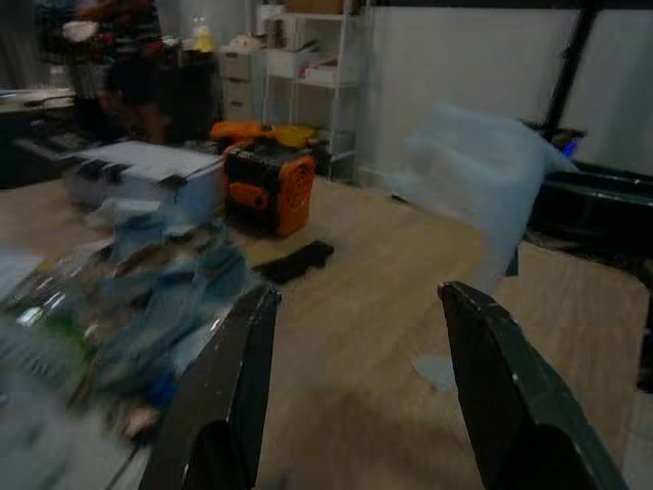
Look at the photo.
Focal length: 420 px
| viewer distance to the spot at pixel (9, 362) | 0.212 m |
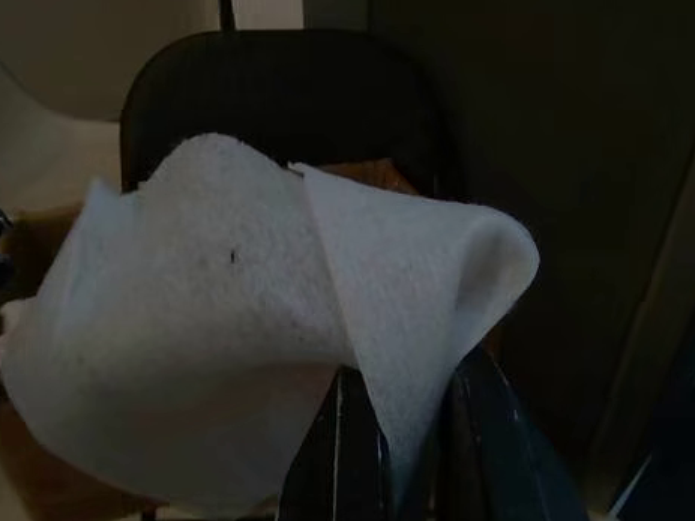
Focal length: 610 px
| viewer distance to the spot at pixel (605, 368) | 0.834 m |
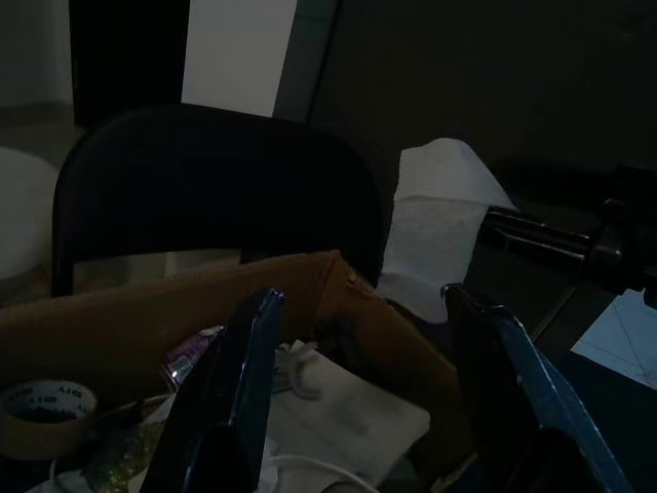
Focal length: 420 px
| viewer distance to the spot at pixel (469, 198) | 0.226 m |
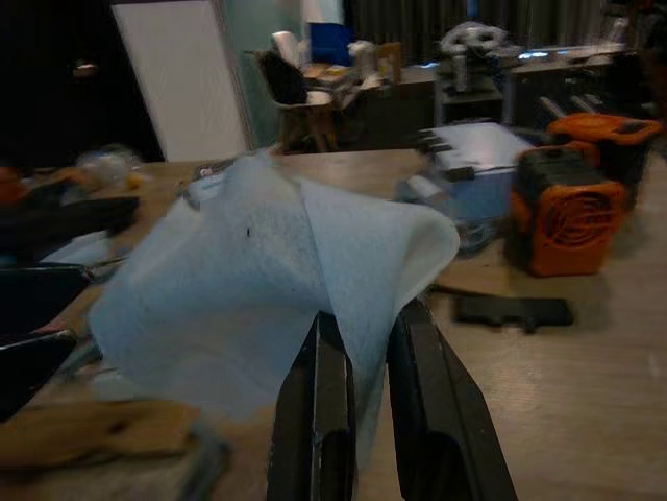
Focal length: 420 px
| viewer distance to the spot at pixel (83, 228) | 0.481 m |
